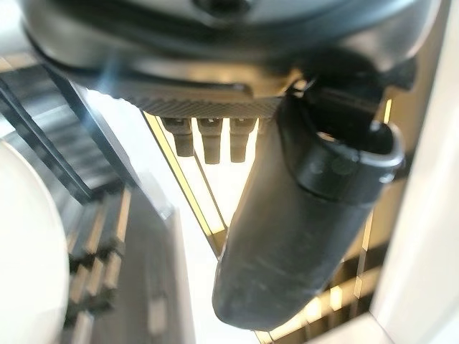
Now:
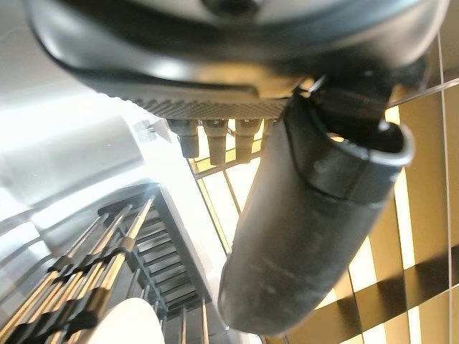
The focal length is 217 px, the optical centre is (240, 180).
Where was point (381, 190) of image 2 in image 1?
on the gripper
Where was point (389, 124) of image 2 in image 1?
on the gripper
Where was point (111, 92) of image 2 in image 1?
on the gripper
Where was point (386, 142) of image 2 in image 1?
on the gripper
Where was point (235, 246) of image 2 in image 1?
on the gripper
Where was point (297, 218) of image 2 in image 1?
on the gripper
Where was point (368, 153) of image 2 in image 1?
on the gripper
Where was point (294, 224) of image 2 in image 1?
on the gripper
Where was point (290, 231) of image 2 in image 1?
on the gripper
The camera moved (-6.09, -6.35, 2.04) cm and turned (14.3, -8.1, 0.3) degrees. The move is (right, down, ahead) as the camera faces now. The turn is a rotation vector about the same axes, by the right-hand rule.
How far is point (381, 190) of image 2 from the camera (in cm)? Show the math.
In image 1: it moves with the camera, so can't triangulate
Estimated depth ≈ 5.3 cm
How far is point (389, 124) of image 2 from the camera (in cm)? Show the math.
In image 1: it moves with the camera, so can't triangulate
Estimated depth ≈ 5.7 cm
